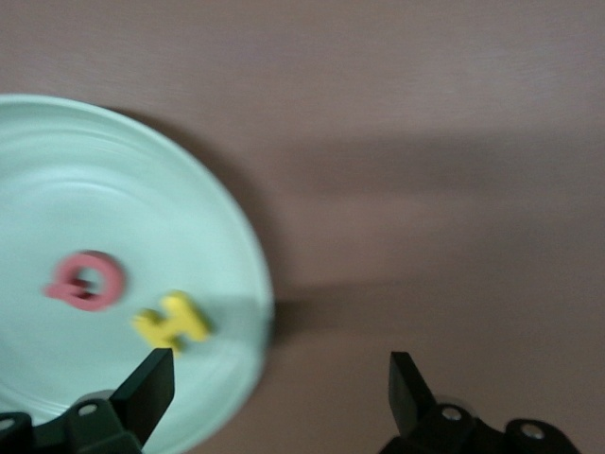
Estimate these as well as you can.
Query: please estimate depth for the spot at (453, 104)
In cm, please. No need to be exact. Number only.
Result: 19
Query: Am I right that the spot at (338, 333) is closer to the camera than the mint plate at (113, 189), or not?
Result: no
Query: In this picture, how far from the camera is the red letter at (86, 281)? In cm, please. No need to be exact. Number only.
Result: 20
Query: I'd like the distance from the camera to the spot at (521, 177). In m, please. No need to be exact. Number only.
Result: 0.20
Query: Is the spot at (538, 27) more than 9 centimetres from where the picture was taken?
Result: yes
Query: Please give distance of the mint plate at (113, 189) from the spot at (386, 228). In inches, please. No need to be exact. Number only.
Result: 6
